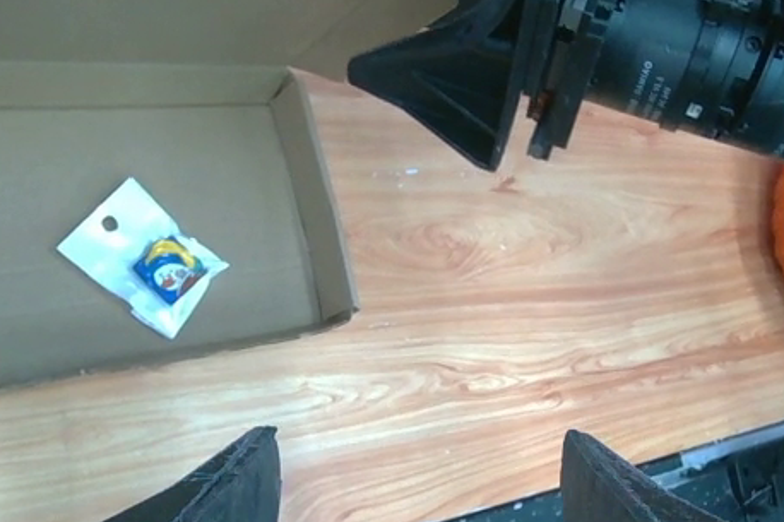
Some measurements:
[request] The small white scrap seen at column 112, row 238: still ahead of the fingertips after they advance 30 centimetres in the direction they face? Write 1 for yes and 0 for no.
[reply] 0
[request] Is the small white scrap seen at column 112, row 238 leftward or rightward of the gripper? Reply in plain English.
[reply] Compared with the jaws, the small white scrap seen at column 112, row 238 is off to the left.
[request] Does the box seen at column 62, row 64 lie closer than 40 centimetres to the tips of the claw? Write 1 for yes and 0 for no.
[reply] 1
